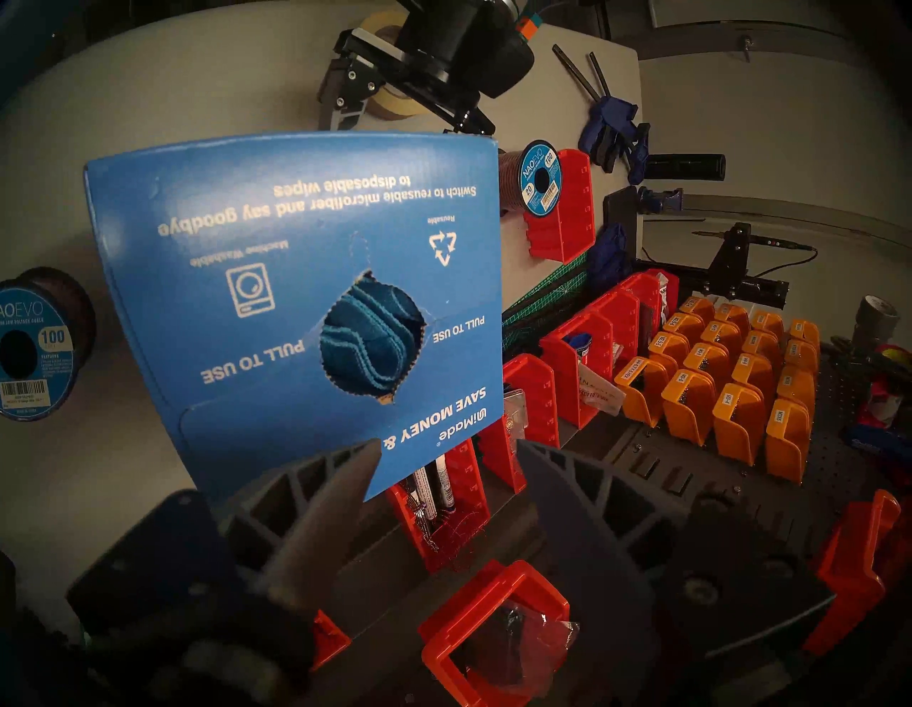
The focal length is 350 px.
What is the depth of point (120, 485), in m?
0.282
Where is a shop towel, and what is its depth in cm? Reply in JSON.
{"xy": [372, 336], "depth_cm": 15.9}
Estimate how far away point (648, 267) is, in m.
0.778
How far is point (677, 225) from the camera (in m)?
1.991
